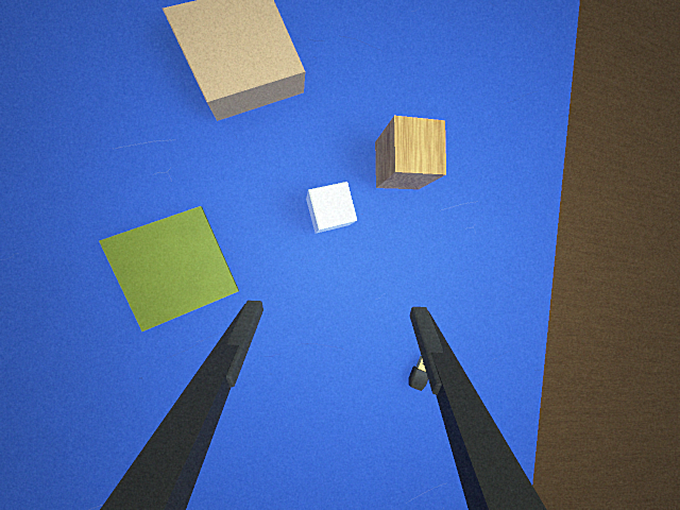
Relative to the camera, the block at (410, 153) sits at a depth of 0.20 meters.
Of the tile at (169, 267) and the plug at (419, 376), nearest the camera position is the tile.
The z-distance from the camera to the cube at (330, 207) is 0.20 meters.
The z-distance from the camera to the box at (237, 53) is 0.19 meters.
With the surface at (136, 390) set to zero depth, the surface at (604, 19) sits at 1.35 meters.
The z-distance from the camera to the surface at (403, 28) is 0.25 meters.
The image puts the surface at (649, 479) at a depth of 1.58 meters.
